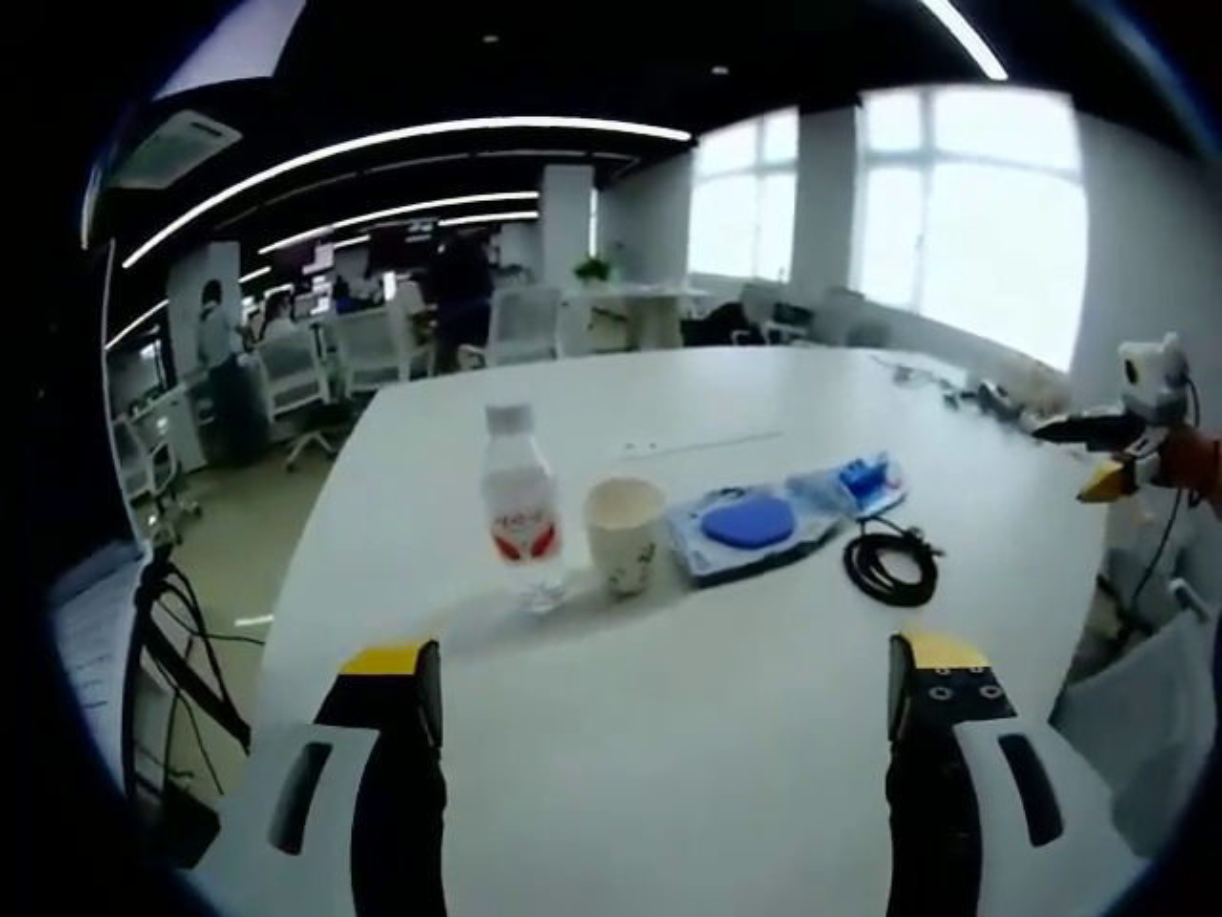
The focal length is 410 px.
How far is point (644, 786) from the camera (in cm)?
19.1
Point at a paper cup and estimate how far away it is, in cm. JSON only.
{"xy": [623, 533], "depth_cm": 29.7}
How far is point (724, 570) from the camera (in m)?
0.349
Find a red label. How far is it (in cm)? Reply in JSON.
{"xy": [516, 516], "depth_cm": 26.0}
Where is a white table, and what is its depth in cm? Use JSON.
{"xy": [688, 688], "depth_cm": 25.9}
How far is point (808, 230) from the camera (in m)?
2.684
